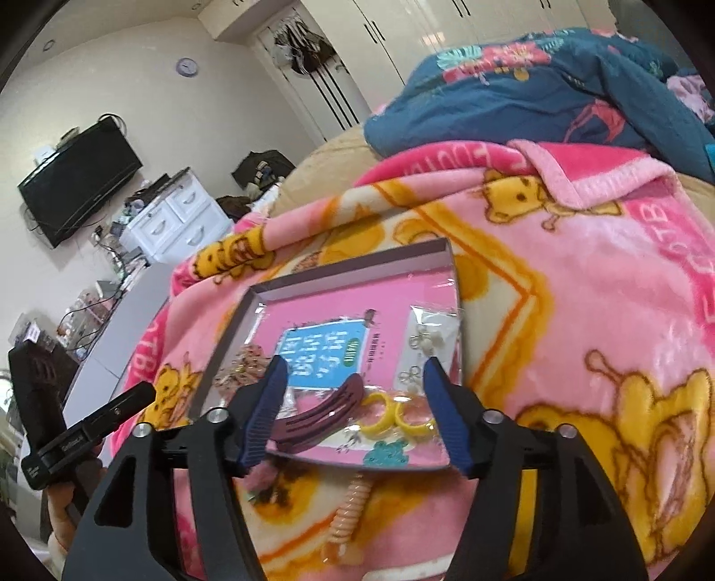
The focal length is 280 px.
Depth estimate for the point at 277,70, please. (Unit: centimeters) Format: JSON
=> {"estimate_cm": 236.6}
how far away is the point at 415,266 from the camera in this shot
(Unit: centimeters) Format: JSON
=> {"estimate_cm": 31.4}
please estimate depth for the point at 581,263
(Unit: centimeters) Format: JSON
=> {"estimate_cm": 20.2}
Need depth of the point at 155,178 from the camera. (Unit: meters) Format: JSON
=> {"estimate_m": 1.360}
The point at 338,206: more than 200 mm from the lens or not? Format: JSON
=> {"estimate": true}
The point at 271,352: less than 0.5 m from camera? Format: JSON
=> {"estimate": true}
